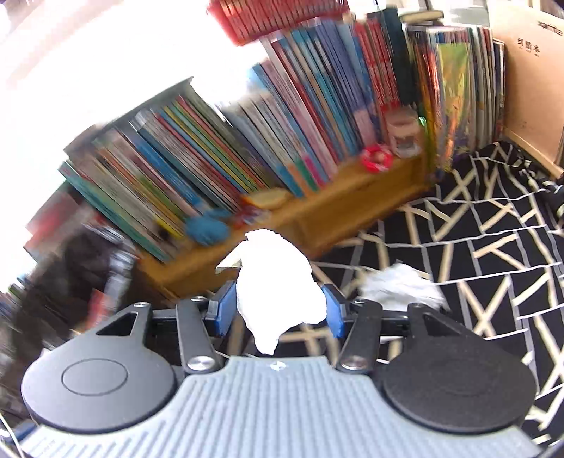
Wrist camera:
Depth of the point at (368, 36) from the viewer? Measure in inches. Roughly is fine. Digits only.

11

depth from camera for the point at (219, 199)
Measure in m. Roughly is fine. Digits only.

0.40

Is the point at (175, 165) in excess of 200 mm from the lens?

Yes.

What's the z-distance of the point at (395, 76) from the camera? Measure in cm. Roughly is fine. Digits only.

33

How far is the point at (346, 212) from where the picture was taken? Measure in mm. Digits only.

405

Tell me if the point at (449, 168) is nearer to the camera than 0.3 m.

No.

